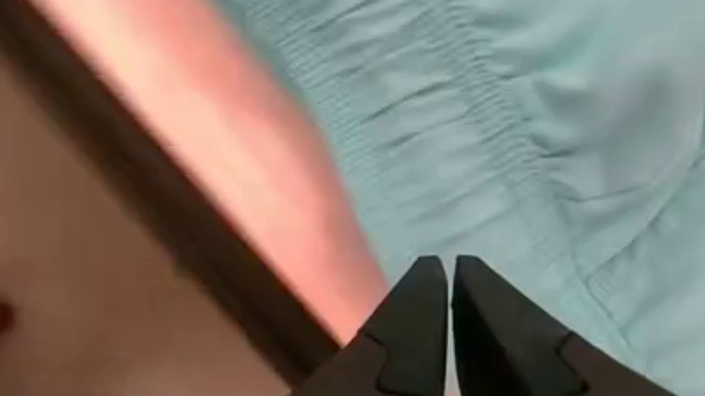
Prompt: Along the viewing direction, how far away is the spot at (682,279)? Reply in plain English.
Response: Maybe 18.7 cm.

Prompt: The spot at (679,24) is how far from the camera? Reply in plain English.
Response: I'd say 17.6 cm.

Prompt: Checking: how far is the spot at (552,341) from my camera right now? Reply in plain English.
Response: About 7.1 cm from the camera.

